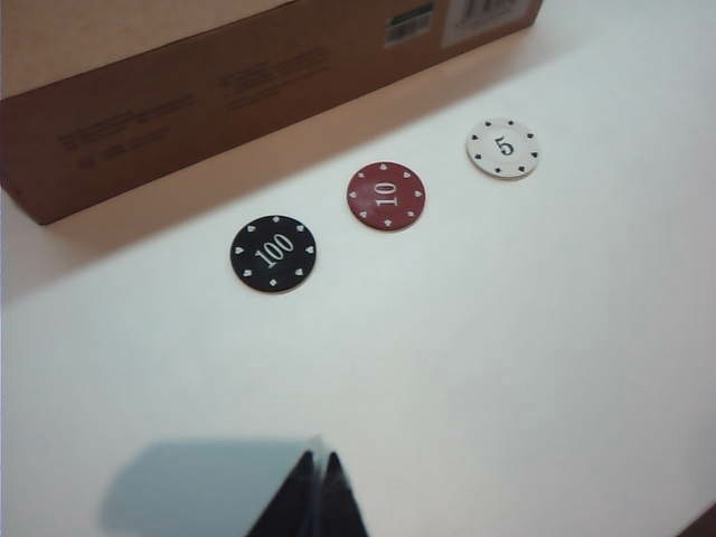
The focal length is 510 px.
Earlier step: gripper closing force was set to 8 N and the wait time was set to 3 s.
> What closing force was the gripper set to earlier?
The gripper's closing force was set to 8 N.
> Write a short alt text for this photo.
Three numbered poker chips lie on a white surface beside a brown box.
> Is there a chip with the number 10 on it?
Yes, there is.
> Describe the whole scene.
A black, a red and a white poker chip are spaced out in a slanted row on a white surface. A brown box with printed labels on its side sits behind them at the top left. Part of a dark gripper shows at the bottom edge, with a pale bluish patch next to it.
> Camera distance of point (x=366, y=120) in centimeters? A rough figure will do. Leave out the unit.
27
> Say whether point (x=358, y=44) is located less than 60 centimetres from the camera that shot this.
Yes
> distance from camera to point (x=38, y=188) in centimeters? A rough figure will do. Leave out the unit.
21
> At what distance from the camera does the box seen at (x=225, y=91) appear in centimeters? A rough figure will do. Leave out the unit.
23
